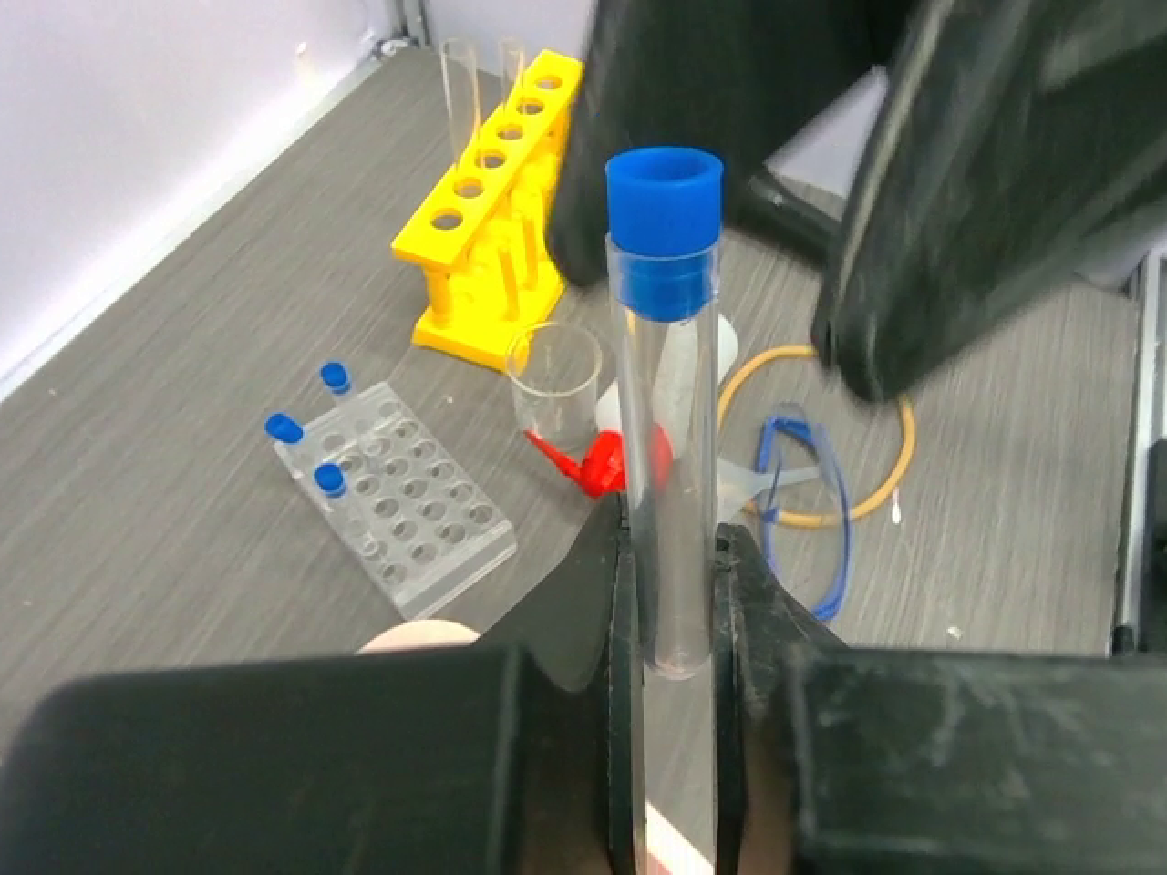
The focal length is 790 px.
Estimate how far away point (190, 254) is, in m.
0.571
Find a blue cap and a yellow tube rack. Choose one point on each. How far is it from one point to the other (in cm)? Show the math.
Blue cap: at (666, 177), depth: about 9.0 cm
Yellow tube rack: at (473, 236), depth: about 49.6 cm
Gap across the image: about 17.1 cm
Depth gap = 49.6 - 9.0 = 40.6 cm
Straight-line distance = sqrt(gap across the image^2 + depth gap^2) = sqrt(17.1^2 + 40.6^2) = 44.1 cm
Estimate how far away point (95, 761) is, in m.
0.031
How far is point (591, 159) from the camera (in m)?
0.115
